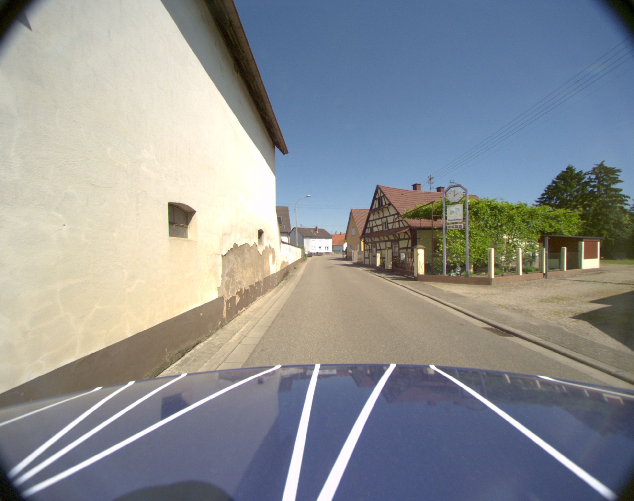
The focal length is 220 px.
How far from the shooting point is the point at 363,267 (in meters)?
20.5

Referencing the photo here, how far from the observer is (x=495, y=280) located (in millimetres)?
8956

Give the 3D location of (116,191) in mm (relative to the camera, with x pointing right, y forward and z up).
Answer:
(-1958, 2157, 596)

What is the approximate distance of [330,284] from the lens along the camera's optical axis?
10.7 metres

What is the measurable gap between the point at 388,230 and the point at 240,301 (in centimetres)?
1607

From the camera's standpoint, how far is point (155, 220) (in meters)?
2.66

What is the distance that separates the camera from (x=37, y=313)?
5.13 ft

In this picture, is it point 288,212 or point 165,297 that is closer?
point 165,297

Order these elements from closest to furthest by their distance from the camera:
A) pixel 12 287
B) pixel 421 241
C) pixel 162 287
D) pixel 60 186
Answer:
pixel 12 287
pixel 60 186
pixel 162 287
pixel 421 241

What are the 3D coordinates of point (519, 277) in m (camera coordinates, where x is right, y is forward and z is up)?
(8.81, 9.74, -1.06)

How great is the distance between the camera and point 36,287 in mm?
1560

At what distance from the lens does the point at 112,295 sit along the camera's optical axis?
2110 millimetres

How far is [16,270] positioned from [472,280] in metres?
11.5

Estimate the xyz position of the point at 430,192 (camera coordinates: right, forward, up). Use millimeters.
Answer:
(10747, 21369, 5757)

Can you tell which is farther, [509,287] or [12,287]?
[509,287]

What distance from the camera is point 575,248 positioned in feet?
41.4

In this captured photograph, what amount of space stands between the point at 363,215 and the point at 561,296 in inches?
1106

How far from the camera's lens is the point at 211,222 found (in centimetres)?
396

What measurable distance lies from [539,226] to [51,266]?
19913 millimetres

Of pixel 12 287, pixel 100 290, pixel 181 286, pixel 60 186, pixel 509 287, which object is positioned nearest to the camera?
pixel 12 287

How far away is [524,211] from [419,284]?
366 inches

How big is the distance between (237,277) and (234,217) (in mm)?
1360

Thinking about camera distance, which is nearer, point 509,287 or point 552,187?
point 509,287
